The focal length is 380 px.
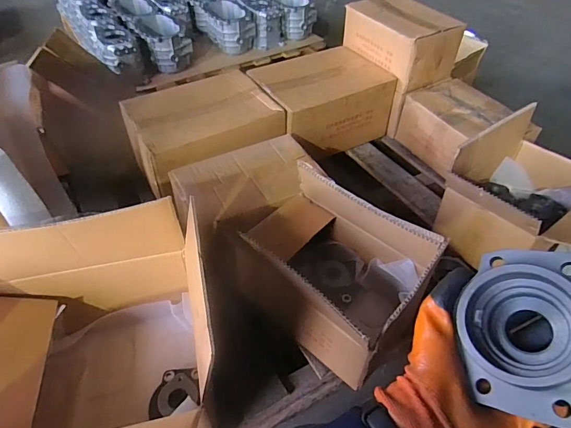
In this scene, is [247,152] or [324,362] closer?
[324,362]

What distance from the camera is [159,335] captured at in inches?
30.65

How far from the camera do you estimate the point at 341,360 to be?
2.278ft

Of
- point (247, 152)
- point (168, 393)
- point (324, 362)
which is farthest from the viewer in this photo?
point (247, 152)

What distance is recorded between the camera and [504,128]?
901 millimetres

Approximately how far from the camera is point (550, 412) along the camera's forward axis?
26.1 cm

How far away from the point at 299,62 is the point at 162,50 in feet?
2.12

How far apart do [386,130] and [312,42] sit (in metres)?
0.79

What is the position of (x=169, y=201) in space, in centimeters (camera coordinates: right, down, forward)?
(-18.1, -1.9, 59.9)

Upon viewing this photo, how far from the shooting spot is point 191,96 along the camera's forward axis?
1093mm

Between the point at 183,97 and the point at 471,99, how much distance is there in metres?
0.86

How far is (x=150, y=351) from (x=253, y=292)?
0.767 ft

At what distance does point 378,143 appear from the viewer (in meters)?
1.37

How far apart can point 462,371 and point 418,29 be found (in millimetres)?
1117

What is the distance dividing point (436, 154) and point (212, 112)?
668 millimetres

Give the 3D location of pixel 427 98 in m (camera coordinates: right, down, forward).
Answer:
(0.433, -0.351, 1.175)

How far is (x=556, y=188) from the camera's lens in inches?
40.51

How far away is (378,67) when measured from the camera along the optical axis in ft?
4.02

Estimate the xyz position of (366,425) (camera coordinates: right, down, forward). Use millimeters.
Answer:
(62, 162, 295)

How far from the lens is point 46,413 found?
674mm

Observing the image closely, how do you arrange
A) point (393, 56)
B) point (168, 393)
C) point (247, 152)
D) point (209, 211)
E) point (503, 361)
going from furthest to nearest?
1. point (393, 56)
2. point (247, 152)
3. point (209, 211)
4. point (168, 393)
5. point (503, 361)

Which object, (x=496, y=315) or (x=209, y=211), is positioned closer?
(x=496, y=315)

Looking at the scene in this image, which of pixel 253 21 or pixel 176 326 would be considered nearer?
pixel 176 326
